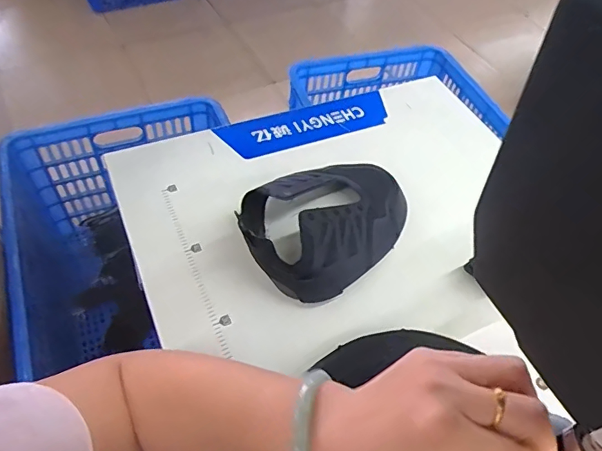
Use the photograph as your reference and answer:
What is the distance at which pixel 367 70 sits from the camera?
1.171 meters

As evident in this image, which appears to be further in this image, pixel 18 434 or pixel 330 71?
pixel 330 71

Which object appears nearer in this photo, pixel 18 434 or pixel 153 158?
pixel 18 434

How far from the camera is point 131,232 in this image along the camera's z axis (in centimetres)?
55.8

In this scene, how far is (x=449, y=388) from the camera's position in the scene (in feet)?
0.745

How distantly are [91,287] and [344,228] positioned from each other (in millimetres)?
691

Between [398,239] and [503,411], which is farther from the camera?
[398,239]

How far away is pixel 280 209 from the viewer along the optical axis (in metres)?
0.596

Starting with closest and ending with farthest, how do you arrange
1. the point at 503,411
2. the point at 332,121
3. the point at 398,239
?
the point at 503,411
the point at 398,239
the point at 332,121

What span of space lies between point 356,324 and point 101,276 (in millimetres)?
697

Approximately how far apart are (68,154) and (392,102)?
0.639 meters

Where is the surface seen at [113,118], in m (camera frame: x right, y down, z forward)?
(-0.360, -0.205, 0.922)

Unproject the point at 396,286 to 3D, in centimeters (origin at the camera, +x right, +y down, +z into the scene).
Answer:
(10.5, 6.8, 53.1)

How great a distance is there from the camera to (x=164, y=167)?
620 millimetres

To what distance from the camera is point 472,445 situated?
21.0cm

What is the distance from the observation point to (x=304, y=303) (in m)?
0.510

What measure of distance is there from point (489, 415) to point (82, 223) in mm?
1036

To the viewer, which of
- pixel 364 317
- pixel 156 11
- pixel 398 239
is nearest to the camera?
pixel 364 317

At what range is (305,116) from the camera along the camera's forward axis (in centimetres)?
71.3

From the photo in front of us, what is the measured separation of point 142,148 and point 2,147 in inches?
15.81

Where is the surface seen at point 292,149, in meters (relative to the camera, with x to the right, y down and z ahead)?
(-0.011, -0.106, 0.672)

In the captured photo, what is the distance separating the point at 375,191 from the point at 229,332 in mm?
241

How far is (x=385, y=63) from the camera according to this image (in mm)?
1167
